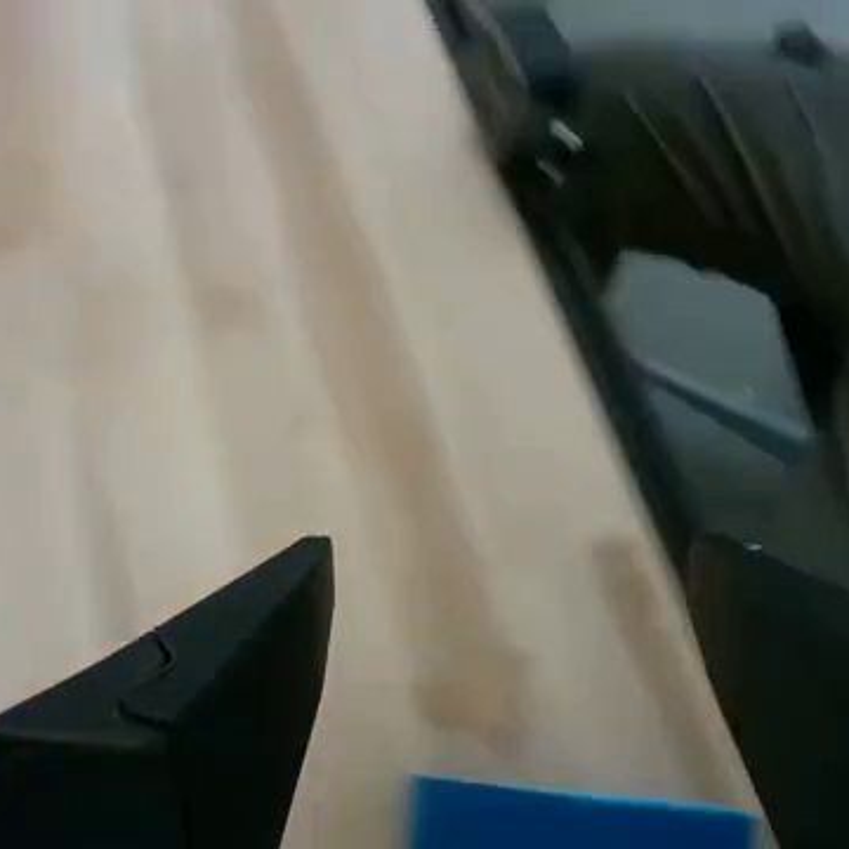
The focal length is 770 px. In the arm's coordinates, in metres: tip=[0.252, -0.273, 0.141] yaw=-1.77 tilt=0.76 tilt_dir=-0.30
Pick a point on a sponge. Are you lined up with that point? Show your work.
Sponge: at (578, 812)
Where the gripper would land if lowered straight down: (436, 676)
Gap right in the image: about 0.042 m
Gap up in the image: about -0.041 m
Image right, in the arm's axes = (cos(yaw), sin(yaw)) = (cos(-1.77), sin(-1.77)) = (-0.198, -0.980)
Image up, in the arm's axes = (-sin(yaw), cos(yaw)) = (0.980, -0.198)
Move = gap right * image right + gap up * image up = 0.042 * (-0.198, -0.980) + (-0.041) * (0.980, -0.198) = (-0.048, -0.033) m
Target = tip + move = (0.252, -0.273) + (-0.048, -0.033) = (0.204, -0.306) m
Distance to move = sqrt((-0.048)^2 + (-0.033)^2) = 0.058 m
Lined up (within 0.02 m)? 0.058 >= 0.02, so no
